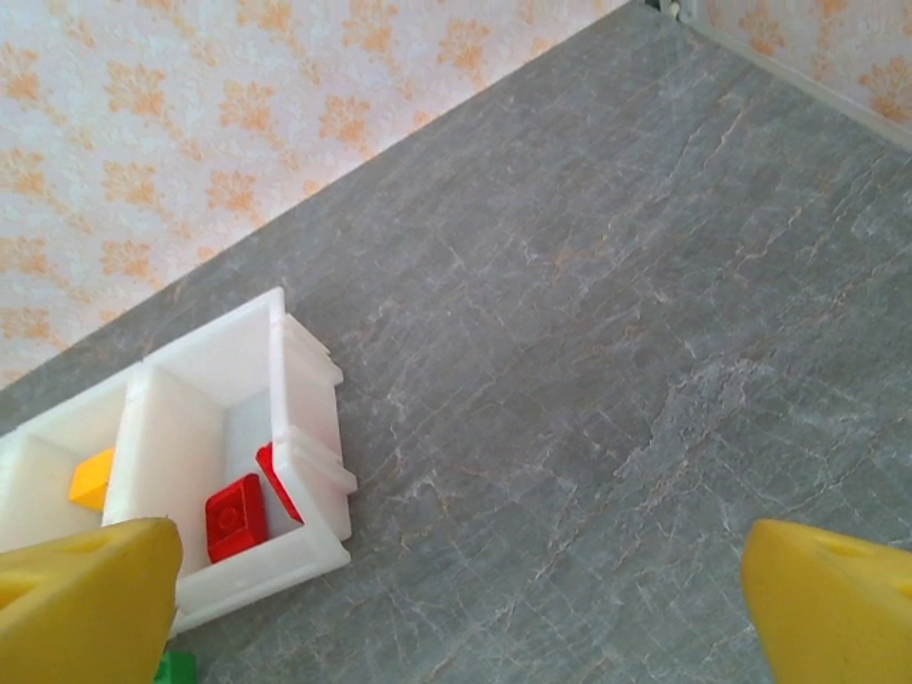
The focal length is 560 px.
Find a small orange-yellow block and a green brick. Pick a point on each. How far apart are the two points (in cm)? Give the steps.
Small orange-yellow block: at (90, 478), depth ~ 42.2 cm
Green brick: at (181, 661), depth ~ 33.0 cm
Gap across the image ~ 14.5 cm
Depth gap = 42.2 - 33.0 = 9.2 cm
Straight-line distance = sqrt(gap across the image**2 + depth gap**2) = sqrt(14.5**2 + 9.2**2) = 17.2 cm
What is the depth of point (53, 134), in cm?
50.6
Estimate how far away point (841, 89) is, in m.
0.434
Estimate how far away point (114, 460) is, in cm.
35.0
